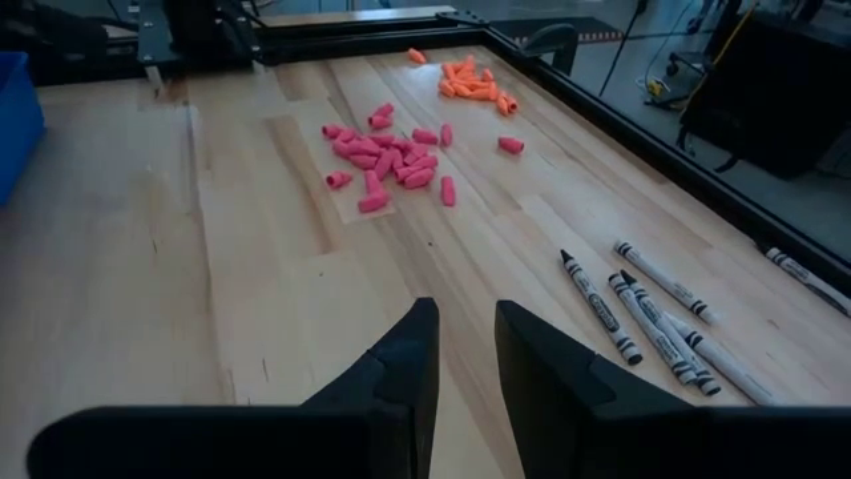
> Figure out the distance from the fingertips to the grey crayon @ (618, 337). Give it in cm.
17.8
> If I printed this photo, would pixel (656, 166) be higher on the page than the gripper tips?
yes
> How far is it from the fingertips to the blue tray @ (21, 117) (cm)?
42.3
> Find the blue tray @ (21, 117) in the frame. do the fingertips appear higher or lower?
lower
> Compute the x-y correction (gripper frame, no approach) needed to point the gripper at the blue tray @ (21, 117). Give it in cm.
left: 33.4, up: 2.8
